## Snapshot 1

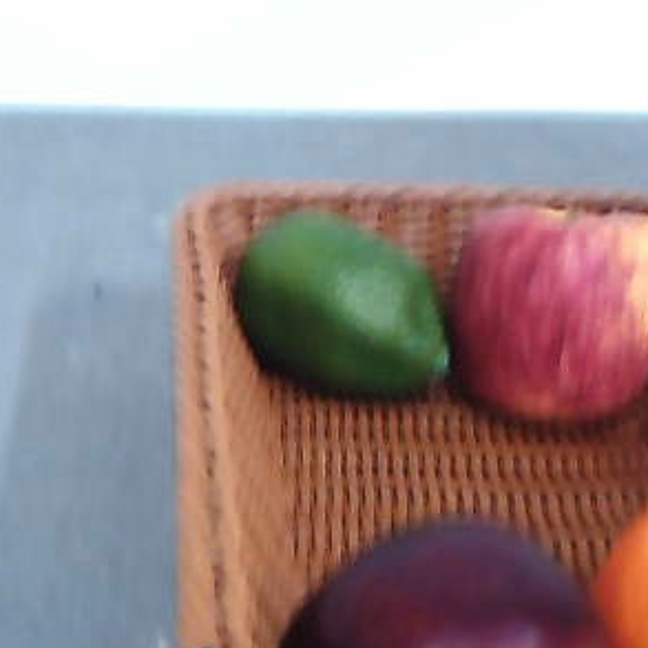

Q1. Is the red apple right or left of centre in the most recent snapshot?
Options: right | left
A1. right

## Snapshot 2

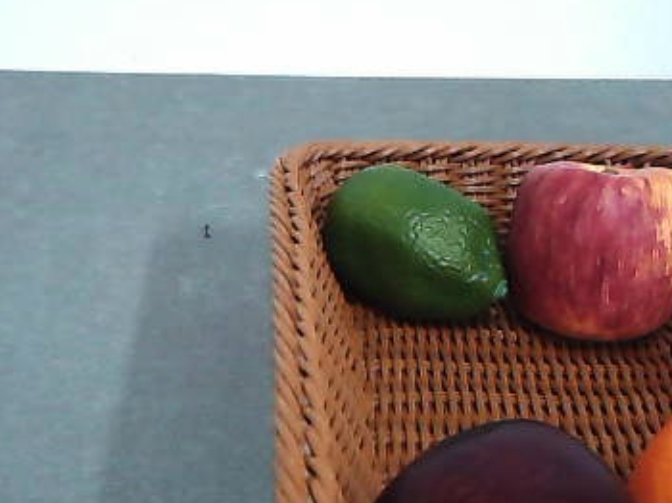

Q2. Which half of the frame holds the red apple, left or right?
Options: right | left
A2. right

